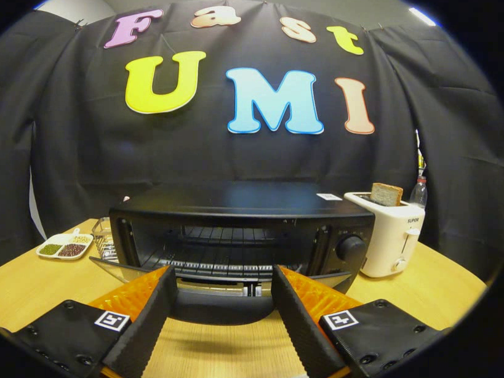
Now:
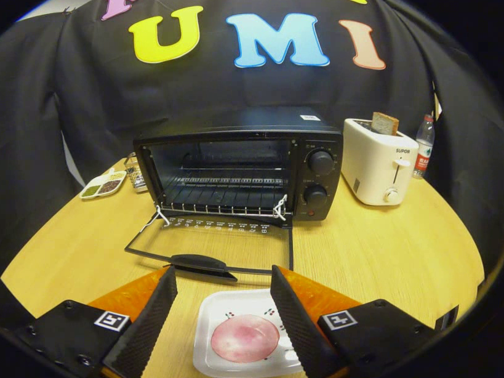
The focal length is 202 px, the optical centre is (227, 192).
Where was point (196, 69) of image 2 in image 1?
[185, 128]
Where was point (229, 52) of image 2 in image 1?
[223, 112]
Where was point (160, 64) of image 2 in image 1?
[149, 116]
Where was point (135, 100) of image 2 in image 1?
[113, 153]
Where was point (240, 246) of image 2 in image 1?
[248, 347]
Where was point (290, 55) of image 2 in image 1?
[286, 120]
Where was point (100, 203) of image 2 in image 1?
[60, 266]
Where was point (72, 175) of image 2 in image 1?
[33, 222]
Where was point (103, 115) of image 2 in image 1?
[77, 163]
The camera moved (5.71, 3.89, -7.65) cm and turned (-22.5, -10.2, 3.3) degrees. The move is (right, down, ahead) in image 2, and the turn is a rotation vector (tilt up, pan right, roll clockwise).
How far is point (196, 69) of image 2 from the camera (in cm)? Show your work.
Same point in image 1: (185, 128)
Lens distortion: too large to triangulate
Estimated depth ≈ 62.4 cm
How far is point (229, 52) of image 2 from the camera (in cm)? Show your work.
Same point in image 1: (223, 112)
Lens distortion: too large to triangulate
Estimated depth ≈ 56.7 cm
